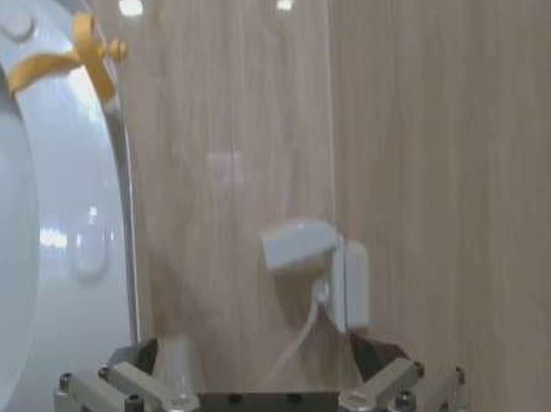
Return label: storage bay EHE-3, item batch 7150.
> Taking 10 inches as the threshold, is the lid at pixel (x=85, y=158) beyond it from the camera? (yes/no)
yes
> What's the depth of the spot at (x=70, y=62) in this frame? [inches] Tell me briefly.
The depth is 14.8 inches.
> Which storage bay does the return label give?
The return label gives storage bay EHE-3.
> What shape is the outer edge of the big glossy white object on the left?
Its outer edge is curved, like part of an oval.
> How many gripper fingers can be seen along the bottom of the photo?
Two fingers
> Find out if the spot at (x=242, y=374) is farther than 20 inches from the camera
(yes/no)
yes
> What distance separates the spot at (x=60, y=13) from the camera? [inches] Tell me briefly.
Looks like 15.7 inches.
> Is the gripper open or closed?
The gripper is open.
